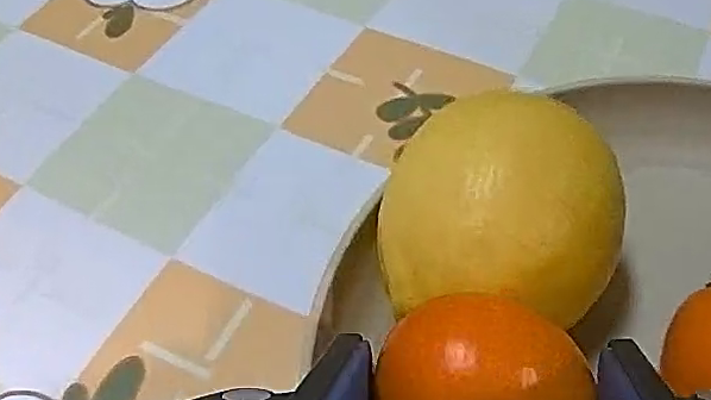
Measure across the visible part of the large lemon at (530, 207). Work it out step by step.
True size ≈ 5.3 cm
Opposite edges: (382, 198), (624, 214)
Apparent size = √((624 − 382)² + (214 − 198)²) = 243 px
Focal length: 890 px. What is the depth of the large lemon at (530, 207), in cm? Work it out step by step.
Distance = focal length × true size / apparent size = 890 × 5.3 / 243 = 19.4 cm
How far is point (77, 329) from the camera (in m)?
0.206
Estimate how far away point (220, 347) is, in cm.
21.0
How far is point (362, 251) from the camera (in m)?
0.205
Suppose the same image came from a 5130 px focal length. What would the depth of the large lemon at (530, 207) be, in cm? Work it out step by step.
Distance = focal length × true size / apparent size = 5130 × 5.3 / 243 = 111.9 cm
